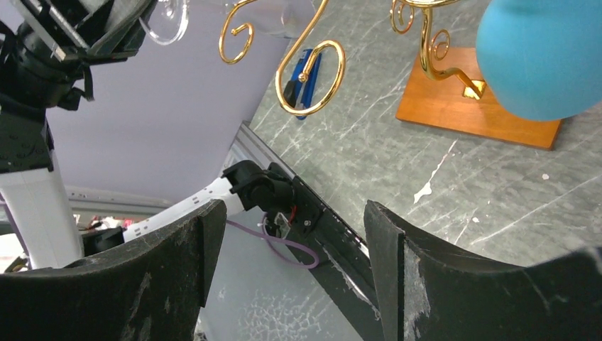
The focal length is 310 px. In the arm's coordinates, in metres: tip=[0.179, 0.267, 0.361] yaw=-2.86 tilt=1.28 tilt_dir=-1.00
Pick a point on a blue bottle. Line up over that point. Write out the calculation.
Blue bottle: pixel (538, 35)
Going straight down, the gripper lands at: (490, 241)
Gap right in the image: about 0.102 m
Gap up in the image: about 0.090 m
Image right, in the arm's axes = (cos(yaw), sin(yaw)) = (cos(-2.86), sin(-2.86)) = (-0.961, -0.278)
Image up, in the arm's axes = (-sin(yaw), cos(yaw)) = (0.278, -0.961)
Move = gap right * image right + gap up * image up = 0.102 * (-0.961, -0.278) + 0.090 * (0.278, -0.961) = (-0.073, -0.115) m
Goal = tip + move = (0.179, 0.267) + (-0.073, -0.115) = (0.106, 0.152) m
Length of the move = sqrt((-0.073)^2 + (-0.115)^2) = 0.136 m
Lined up before the move (within 0.02 m)? 0.136 >= 0.02, so no
